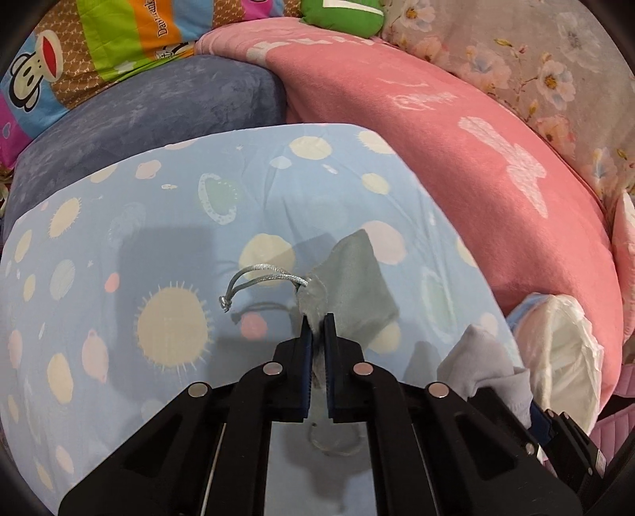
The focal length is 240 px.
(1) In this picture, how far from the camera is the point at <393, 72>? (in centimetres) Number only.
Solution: 42.0
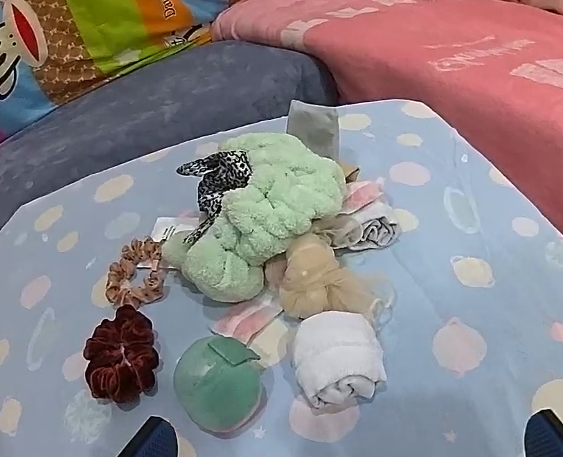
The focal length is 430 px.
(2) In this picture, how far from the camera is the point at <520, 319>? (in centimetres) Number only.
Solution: 29.7
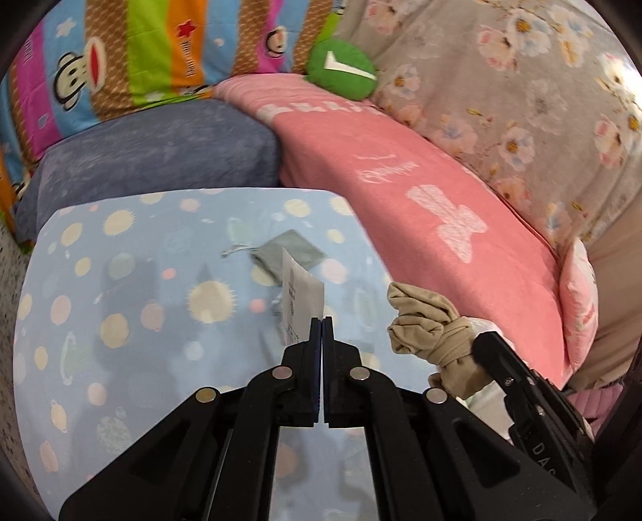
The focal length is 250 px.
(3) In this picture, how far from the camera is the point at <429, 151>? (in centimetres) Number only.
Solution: 86.1
